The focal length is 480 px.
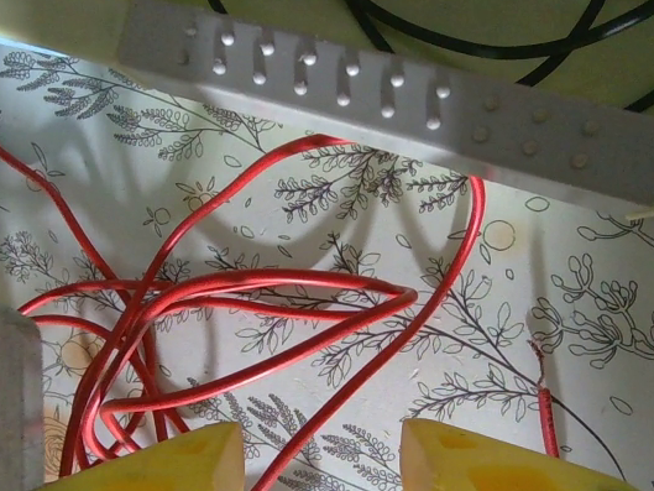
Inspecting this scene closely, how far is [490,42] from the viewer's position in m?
0.142

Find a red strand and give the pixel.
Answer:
(391, 350)

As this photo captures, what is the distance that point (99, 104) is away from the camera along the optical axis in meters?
0.168

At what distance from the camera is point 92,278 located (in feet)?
0.549

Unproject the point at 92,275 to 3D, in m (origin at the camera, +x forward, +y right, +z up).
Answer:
(0.167, -0.083, -0.010)

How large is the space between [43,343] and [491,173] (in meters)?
0.169

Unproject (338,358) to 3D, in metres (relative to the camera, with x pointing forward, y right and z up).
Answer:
(0.151, 0.003, -0.035)

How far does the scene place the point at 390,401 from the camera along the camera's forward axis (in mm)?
148

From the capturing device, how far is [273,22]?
0.154m

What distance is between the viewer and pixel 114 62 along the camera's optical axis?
74 millimetres

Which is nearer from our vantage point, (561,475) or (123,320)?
(561,475)

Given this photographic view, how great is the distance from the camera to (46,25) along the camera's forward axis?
0.250 ft

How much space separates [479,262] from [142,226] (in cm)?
11.1

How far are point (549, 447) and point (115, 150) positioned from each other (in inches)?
6.61

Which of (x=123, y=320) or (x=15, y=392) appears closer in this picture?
(x=15, y=392)

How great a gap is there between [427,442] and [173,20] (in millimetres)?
77

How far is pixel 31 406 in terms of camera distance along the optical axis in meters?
0.088

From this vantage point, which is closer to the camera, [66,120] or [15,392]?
[15,392]
